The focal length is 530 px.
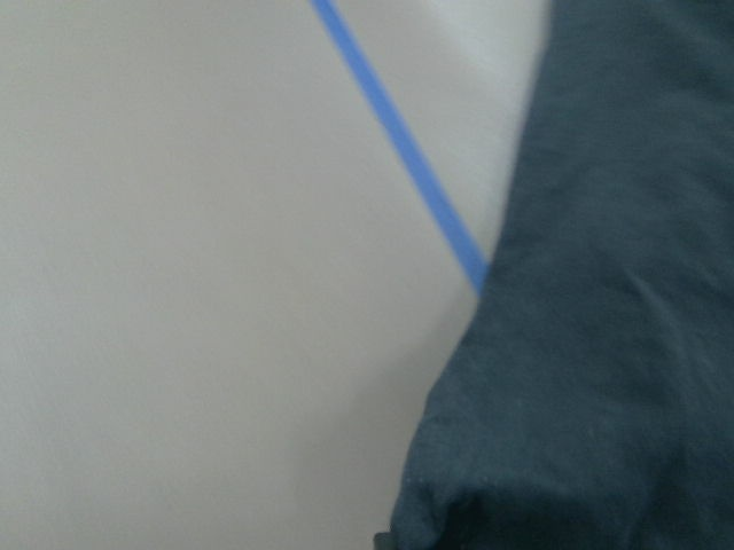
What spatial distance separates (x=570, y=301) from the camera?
0.206 meters

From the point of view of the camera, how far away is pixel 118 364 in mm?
219

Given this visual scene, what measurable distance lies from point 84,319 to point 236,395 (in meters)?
0.079

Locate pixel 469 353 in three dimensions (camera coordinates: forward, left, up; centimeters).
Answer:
(20.2, -3.9, -2.9)

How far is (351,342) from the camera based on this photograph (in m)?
0.211

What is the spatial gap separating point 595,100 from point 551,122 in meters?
0.025

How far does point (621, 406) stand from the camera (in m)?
0.187

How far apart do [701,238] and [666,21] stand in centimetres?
11.9

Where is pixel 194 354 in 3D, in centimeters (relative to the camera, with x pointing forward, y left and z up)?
(21.7, 7.0, -3.1)

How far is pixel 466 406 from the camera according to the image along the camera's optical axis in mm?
191

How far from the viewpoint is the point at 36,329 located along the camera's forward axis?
0.230 metres

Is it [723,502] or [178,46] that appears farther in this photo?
[178,46]

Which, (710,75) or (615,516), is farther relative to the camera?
(710,75)

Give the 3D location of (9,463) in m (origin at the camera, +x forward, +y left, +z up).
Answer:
(0.207, 0.140, -0.073)

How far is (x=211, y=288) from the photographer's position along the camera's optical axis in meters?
0.229

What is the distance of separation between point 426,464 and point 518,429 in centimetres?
3.5

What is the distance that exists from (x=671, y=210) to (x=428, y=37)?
0.473 ft

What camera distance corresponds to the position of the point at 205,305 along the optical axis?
0.225m

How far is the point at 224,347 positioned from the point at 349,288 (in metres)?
0.056

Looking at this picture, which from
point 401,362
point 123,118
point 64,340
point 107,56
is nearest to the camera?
point 401,362

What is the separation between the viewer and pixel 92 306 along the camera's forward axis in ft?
0.760

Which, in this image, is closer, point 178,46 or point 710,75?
point 710,75

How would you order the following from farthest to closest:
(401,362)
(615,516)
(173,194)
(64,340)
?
(173,194) > (64,340) > (401,362) > (615,516)
